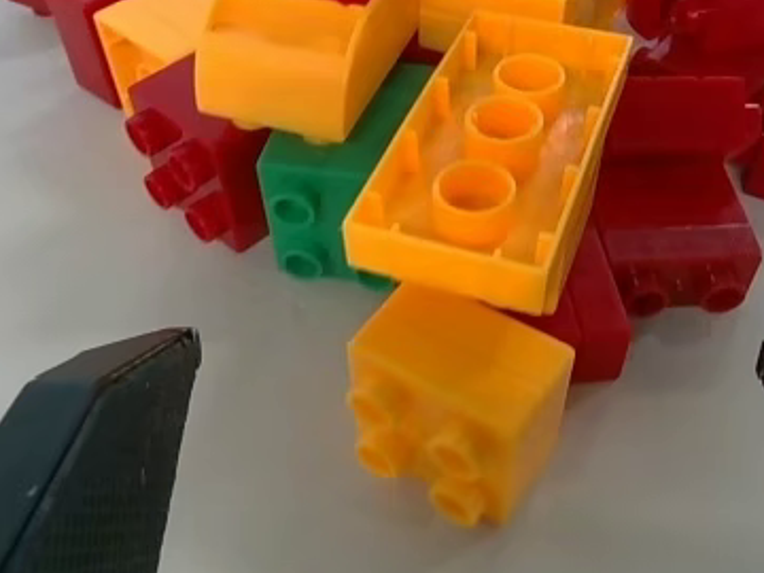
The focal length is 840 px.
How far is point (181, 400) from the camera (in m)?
0.095
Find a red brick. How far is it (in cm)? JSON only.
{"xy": [200, 170], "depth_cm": 16.2}
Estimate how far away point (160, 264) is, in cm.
17.6
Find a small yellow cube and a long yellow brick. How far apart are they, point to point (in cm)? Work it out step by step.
Small yellow cube: pixel (453, 400), depth ≈ 12.3 cm
Long yellow brick: pixel (489, 166), depth ≈ 12.3 cm
Offset across the image ≈ 3.5 cm
Depth offset = 12.3 − 12.3 = 0.0 cm
Distance = √(offset across the image² + depth offset²) = √(3.5² + 0.0²) = 3.5 cm
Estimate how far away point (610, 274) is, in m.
0.151
